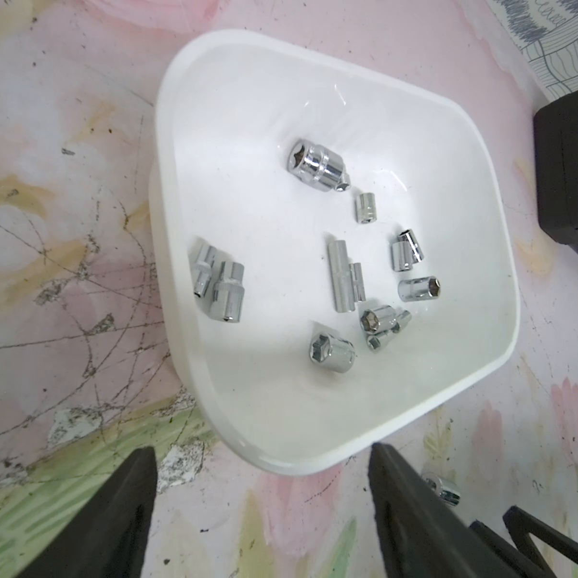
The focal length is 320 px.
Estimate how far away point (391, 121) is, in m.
0.219
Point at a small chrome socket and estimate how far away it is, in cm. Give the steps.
Pixel: (315, 163)
Edge pixels: (290, 152), (350, 183)
Span in pixels = sqrt((350 - 290)^2 + (183 - 152)^2) = 68 px
Physical span ≈ 4.8 cm
Distance = focal length * physical span / span in pixels = 320 * 4.8 / 68 = 22.6 cm
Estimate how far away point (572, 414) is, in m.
0.400
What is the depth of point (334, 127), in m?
0.208
